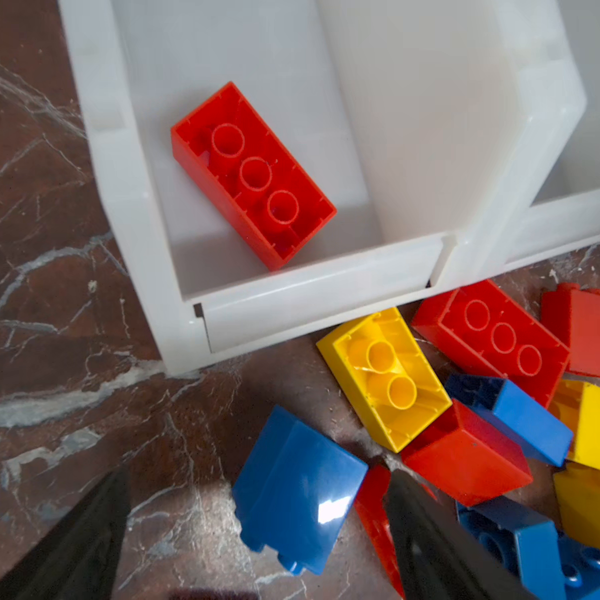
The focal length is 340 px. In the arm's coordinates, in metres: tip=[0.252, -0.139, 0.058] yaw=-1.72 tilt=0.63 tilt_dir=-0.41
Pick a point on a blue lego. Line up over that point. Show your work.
Blue lego: pixel (300, 478)
Where the gripper would land: (231, 442)
Gap right in the image ~ 0.020 m
Gap up in the image ~ -0.004 m
Image right, in the arm's axes = (cos(yaw), sin(yaw)) = (cos(-1.72), sin(-1.72)) = (-0.149, -0.989)
Image up, in the arm's axes = (-sin(yaw), cos(yaw)) = (0.989, -0.149)
Move = gap right * image right + gap up * image up = 0.020 * (-0.149, -0.989) + (-0.004) * (0.989, -0.149) = (-0.007, -0.019) m
Target = tip + move = (0.252, -0.139) + (-0.007, -0.019) = (0.245, -0.158) m
Length of the move = sqrt((-0.007)**2 + (-0.019)**2) = 0.02025 m
Lined up already (within 0.02 m)? 0.02025 >= 0.02, so no
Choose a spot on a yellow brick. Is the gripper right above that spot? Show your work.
Yellow brick: pixel (370, 351)
Where the gripper would land: (231, 442)
Gap right in the image ~ 0.055 m
Gap up in the image ~ 0.037 m
Image right, in the arm's axes = (cos(yaw), sin(yaw)) = (cos(-1.72), sin(-1.72)) = (-0.149, -0.989)
Image up, in the arm's axes = (-sin(yaw), cos(yaw)) = (0.989, -0.149)
Move = gap right * image right + gap up * image up = 0.055 * (-0.149, -0.989) + 0.037 * (0.989, -0.149) = (0.028, -0.060) m
Target = tip + move = (0.252, -0.139) + (0.028, -0.060) = (0.280, -0.199) m
Length of the move = sqrt(0.028**2 + (-0.060)**2) = 0.066 m
Lined up (within 0.02 m)? 0.066 >= 0.02, so no
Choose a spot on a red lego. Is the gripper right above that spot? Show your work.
Red lego: pixel (230, 153)
Where the gripper would land: (231, 442)
Gap right in the image ~ -0.004 m
Gap up in the image ~ 0.113 m
Image right, in the arm's axes = (cos(yaw), sin(yaw)) = (cos(-1.72), sin(-1.72)) = (-0.149, -0.989)
Image up, in the arm's axes = (-sin(yaw), cos(yaw)) = (0.989, -0.149)
Move = gap right * image right + gap up * image up = -0.004 * (-0.149, -0.989) + 0.113 * (0.989, -0.149) = (0.112, -0.013) m
Target = tip + move = (0.252, -0.139) + (0.112, -0.013) = (0.364, -0.152) m
Length of the move = sqrt(0.112**2 + (-0.013)**2) = 0.113 m
Lined up (within 0.02 m)? 0.113 >= 0.02, so no
